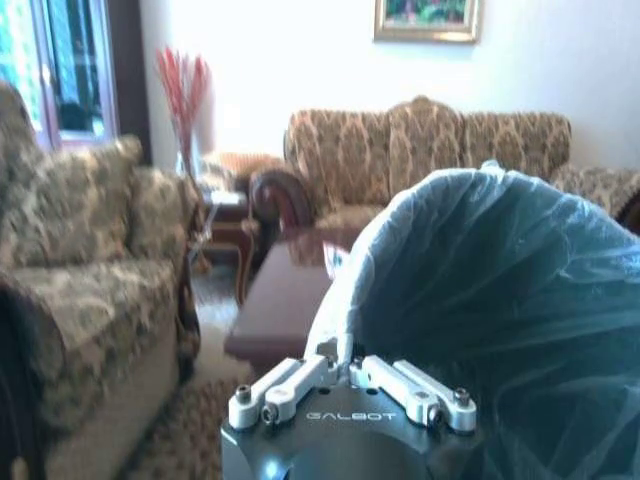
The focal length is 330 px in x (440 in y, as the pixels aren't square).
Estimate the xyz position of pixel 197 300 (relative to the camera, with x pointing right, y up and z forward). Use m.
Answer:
(-0.793, -0.278, 2.051)

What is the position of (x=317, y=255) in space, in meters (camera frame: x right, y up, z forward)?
(-0.018, -0.032, 1.029)

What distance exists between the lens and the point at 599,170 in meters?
1.961

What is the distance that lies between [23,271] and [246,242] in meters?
1.015

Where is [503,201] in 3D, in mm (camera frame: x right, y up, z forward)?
(121, 20, 216)

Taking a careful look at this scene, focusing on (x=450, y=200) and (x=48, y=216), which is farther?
(x=48, y=216)

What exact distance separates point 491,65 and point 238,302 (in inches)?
91.17

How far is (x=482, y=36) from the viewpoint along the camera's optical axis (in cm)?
250.0

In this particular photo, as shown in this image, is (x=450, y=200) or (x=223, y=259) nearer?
(x=450, y=200)

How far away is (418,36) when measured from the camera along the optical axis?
248.7 cm

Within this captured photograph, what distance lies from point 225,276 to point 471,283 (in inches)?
90.44

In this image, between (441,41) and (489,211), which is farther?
(441,41)

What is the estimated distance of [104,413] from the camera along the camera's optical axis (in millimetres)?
865

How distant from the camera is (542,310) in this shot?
0.224m

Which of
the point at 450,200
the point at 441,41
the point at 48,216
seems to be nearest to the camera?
the point at 450,200

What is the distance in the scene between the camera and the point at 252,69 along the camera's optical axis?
257.1cm

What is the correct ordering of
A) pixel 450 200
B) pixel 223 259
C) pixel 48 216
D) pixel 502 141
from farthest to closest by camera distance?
pixel 502 141 > pixel 223 259 > pixel 48 216 > pixel 450 200

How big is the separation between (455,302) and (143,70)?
2943mm

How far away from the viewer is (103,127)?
7.397 feet

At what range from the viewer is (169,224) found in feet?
4.116

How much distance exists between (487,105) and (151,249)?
98.91 inches

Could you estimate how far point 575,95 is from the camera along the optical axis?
2.539 m

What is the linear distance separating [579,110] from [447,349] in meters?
3.129
